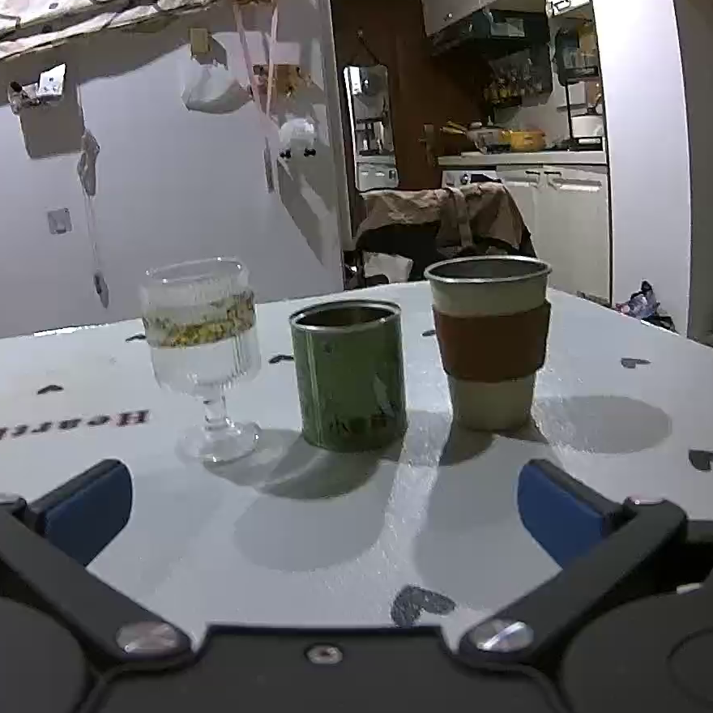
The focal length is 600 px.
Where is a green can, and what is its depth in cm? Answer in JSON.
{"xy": [346, 343], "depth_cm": 35.8}
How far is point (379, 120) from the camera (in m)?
3.472
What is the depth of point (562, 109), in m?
2.787
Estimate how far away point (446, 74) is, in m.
3.438
